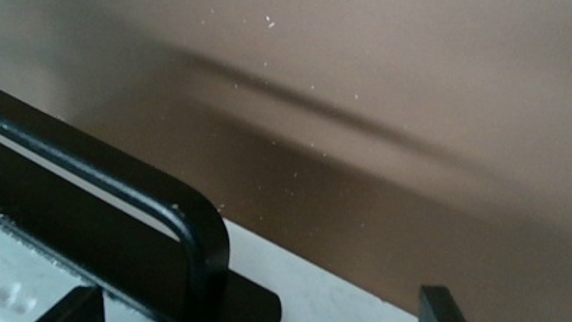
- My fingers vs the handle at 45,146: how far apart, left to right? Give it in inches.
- 2.5 in left, more or less.
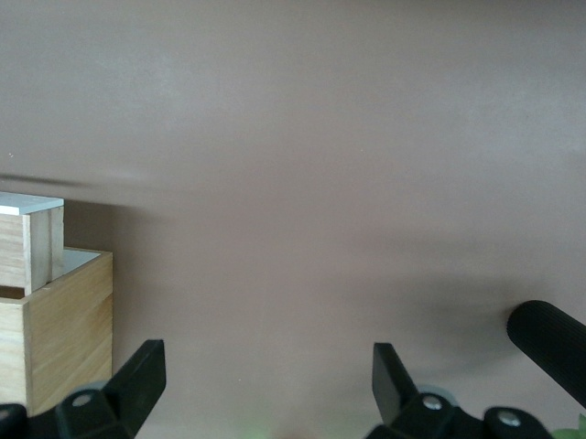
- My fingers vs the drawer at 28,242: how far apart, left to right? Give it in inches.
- 11.8 in left, more or less.
